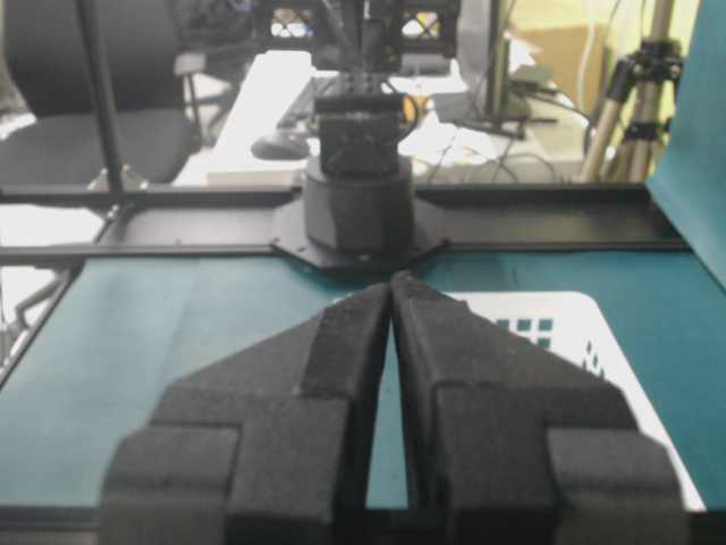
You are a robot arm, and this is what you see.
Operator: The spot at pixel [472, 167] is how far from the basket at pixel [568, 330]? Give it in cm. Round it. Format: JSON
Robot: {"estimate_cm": 72}
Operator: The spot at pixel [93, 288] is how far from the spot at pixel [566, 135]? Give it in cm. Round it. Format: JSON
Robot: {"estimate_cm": 96}
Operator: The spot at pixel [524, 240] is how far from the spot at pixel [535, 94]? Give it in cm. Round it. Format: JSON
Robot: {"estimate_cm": 86}
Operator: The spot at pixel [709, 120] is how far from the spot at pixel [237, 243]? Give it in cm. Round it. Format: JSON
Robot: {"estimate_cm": 50}
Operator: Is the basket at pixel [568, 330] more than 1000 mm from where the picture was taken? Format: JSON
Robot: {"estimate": false}
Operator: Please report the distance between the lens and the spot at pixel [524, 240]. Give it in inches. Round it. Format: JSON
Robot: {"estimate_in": 32}
